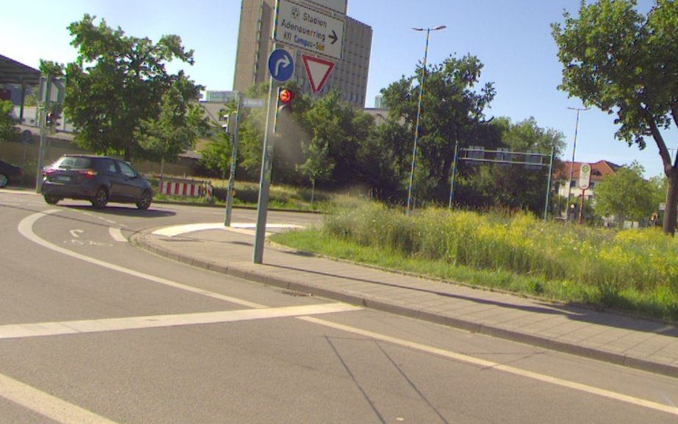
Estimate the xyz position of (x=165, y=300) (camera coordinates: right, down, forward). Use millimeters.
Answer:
(-2154, 1087, 9567)

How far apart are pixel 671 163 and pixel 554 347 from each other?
20.4m

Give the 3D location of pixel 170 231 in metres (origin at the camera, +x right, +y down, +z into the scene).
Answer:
(-4.16, 0.47, 19.01)

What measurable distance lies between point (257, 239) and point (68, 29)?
43513mm

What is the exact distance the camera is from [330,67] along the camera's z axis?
46.4ft

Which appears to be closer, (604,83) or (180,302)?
(180,302)

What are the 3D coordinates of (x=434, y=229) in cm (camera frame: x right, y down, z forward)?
(213, 38, 1591)

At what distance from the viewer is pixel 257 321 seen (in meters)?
8.77

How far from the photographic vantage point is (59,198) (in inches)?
881

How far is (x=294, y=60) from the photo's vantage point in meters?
13.7

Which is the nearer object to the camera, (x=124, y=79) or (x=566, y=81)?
(x=566, y=81)

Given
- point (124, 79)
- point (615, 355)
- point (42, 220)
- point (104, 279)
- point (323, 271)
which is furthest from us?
point (124, 79)

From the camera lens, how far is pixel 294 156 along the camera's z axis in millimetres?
71244

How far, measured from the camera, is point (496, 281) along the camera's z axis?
13065 millimetres

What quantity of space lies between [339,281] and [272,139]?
59048 millimetres

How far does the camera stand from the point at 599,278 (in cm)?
1324

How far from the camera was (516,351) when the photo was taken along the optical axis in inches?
338

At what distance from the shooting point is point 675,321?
10809 mm

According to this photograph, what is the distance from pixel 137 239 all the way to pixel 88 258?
3956 millimetres

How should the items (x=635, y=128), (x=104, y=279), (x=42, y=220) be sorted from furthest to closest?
(x=635, y=128) > (x=42, y=220) > (x=104, y=279)

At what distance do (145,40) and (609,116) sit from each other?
142 feet

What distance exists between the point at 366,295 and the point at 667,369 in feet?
15.6

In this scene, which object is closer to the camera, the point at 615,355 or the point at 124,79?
the point at 615,355
